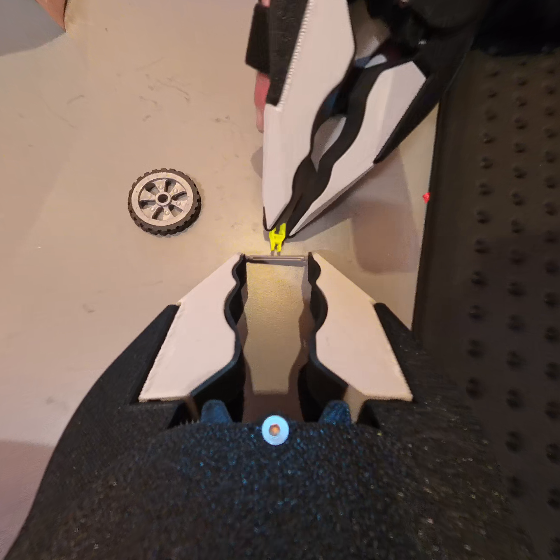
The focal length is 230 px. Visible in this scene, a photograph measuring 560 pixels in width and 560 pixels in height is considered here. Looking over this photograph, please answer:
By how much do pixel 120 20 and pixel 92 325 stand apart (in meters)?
0.241

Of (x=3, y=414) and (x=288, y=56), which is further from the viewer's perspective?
(x=3, y=414)

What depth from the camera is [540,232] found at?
0.513 ft

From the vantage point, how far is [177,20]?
19.3 centimetres

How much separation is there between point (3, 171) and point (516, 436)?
1.139ft

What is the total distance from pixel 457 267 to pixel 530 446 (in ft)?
0.337

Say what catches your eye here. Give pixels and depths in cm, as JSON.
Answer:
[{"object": "black tyre", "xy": [164, 201], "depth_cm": 15.9}, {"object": "thin metal rod", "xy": [274, 258], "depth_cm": 15.6}, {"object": "clip", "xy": [277, 239], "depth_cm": 15.3}, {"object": "beige table", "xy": [91, 121], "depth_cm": 16.7}, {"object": "black studded mat", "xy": [500, 272], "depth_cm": 14.8}]

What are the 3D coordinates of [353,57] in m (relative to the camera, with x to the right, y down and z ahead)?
(0.031, -0.095, 0.101)

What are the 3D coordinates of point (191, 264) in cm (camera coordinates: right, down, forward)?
(-5.8, -1.0, 15.3)

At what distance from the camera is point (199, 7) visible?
0.198 metres

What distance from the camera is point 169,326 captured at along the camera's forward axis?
8.3 centimetres

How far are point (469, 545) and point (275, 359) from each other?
11.3 centimetres

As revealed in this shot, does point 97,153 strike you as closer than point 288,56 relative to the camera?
No

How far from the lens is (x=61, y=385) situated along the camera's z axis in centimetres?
13.1

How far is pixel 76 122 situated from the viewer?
0.166m

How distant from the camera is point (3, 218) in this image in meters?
0.147

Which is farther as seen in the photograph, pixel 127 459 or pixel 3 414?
pixel 3 414

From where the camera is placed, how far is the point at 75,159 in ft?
0.526
